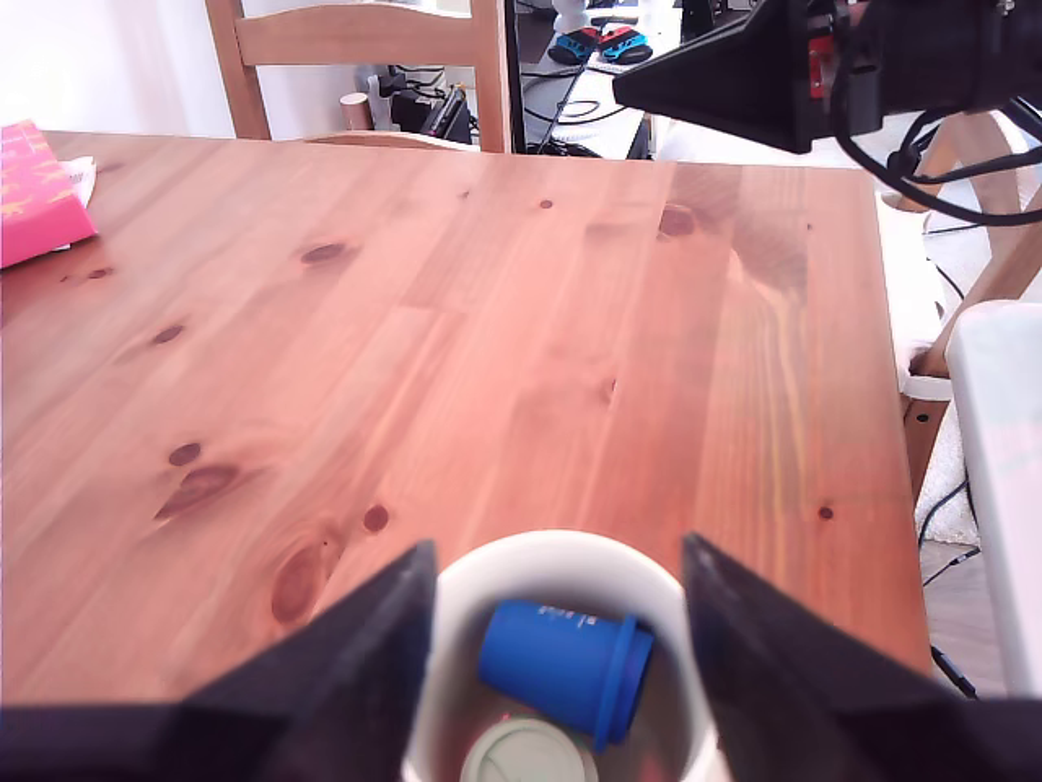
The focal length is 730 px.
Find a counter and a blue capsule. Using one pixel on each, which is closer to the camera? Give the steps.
Counter: pixel (490, 326), depth ≈ 41.2 cm
Blue capsule: pixel (562, 660), depth ≈ 19.3 cm
Depths: 19.3 < 41.2
Closer to the camera: blue capsule
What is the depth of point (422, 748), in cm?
18.5
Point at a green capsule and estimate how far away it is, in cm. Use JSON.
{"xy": [521, 758], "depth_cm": 19.2}
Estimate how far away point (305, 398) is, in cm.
37.9
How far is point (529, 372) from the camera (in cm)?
38.1
